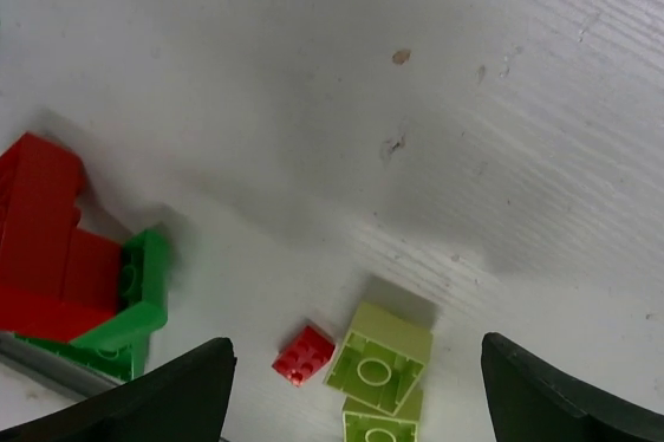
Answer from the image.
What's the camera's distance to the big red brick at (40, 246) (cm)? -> 16 cm.
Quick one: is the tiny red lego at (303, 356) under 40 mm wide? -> Yes
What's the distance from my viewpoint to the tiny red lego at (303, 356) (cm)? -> About 20 cm from the camera.
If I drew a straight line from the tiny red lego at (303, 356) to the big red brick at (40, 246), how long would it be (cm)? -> About 10 cm, straight-line.
